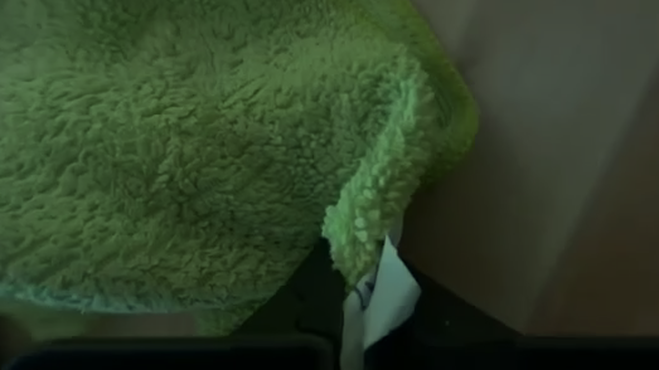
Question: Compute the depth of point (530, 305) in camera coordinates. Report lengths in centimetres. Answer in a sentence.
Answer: The distance between the lens and point (530, 305) is 10.0 cm.

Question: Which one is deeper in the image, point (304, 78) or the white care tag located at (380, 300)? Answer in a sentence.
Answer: Measured from the camera, the farther of the white care tag located at (380, 300) and point (304, 78) is point (304, 78).

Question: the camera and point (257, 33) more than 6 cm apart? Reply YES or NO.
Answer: YES.

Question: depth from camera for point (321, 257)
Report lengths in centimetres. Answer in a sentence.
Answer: From where the picture was taken, point (321, 257) is about 8.8 cm away.

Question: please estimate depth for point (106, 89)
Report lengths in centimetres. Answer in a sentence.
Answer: The camera sees point (106, 89) at a depth of 11.0 cm.

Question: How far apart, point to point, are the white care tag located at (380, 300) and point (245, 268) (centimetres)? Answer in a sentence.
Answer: The actual distance between the white care tag located at (380, 300) and point (245, 268) is close to 4.1 cm.

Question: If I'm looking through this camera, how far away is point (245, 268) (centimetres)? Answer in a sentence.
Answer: Looking through the camera, point (245, 268) is about 10.5 cm away.

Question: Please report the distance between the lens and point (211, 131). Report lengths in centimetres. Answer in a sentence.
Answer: The camera is separated from point (211, 131) by 10.4 cm.

